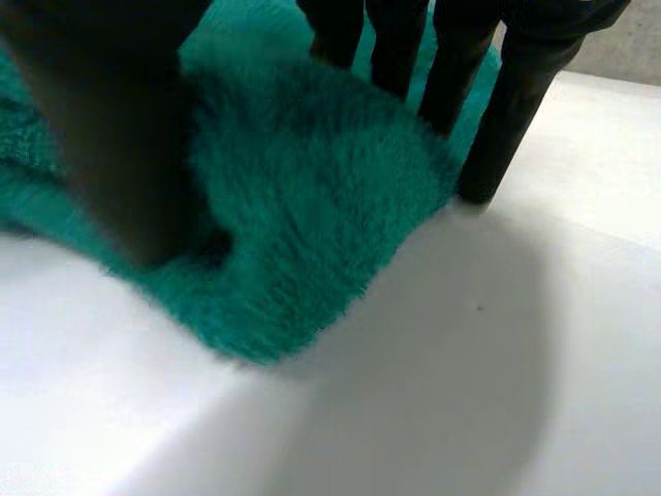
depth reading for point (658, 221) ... 203 mm
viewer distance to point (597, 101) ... 357 mm
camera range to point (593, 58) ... 565 mm
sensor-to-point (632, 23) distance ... 527 mm
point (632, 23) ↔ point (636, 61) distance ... 48 mm
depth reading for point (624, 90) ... 468 mm
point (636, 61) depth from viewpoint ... 539 mm
